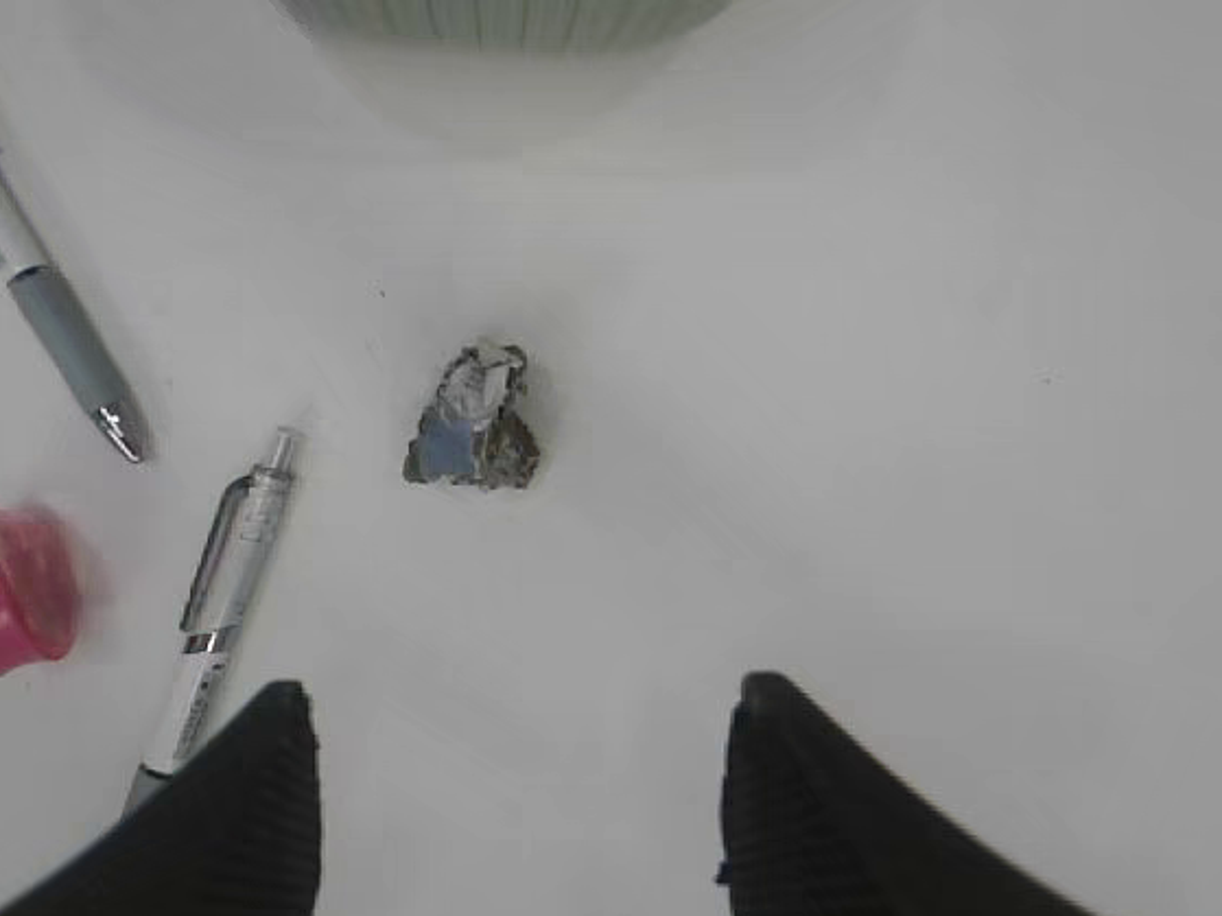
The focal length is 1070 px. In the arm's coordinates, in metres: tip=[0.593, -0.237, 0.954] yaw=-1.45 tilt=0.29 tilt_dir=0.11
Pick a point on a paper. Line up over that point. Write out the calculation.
Paper: pixel (473, 423)
Going straight down, the gripper lands at: (500, 492)
Offset right in the image ≈ -0.006 m
Offset up in the image ≈ 0.022 m
Image right, in the arm's axes = (cos(yaw), sin(yaw)) = (cos(-1.45), sin(-1.45)) = (0.121, -0.993)
Image up, in the arm's axes = (-sin(yaw), cos(yaw)) = (0.993, 0.121)
Move = offset right × image right + offset up × image up = -0.006 × (0.121, -0.993) + 0.022 × (0.993, 0.121) = (0.021, 0.009) m
Goal = tip + move = (0.593, -0.237) + (0.021, 0.009) = (0.614, -0.228) m
Length of the move = √(0.021² + 0.009²) = 0.023 m
Already lined up (within 0.02 m)? 0.023 ≥ 0.02, so no
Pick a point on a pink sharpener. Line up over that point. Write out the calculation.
Pink sharpener: pixel (5, 593)
Going straight down, the gripper lands at: (500, 492)
Offset right in the image ≈ -0.117 m
Offset up in the image ≈ -0.019 m
Image right, in the arm's axes = (cos(yaw), sin(yaw)) = (cos(-1.45), sin(-1.45)) = (0.121, -0.993)
Image up, in the arm's axes = (-sin(yaw), cos(yaw)) = (0.993, 0.121)
Move = offset right × image right + offset up × image up = -0.117 × (0.121, -0.993) + (-0.019) × (0.993, 0.121) = (-0.033, 0.114) m
Goal = tip + move = (0.593, -0.237) + (-0.033, 0.114) = (0.560, -0.123) m
Length of the move = √((-0.033)² + 0.114²) = 0.119 m
Already lined up (within 0.02 m)? 0.119 ≥ 0.02, so no
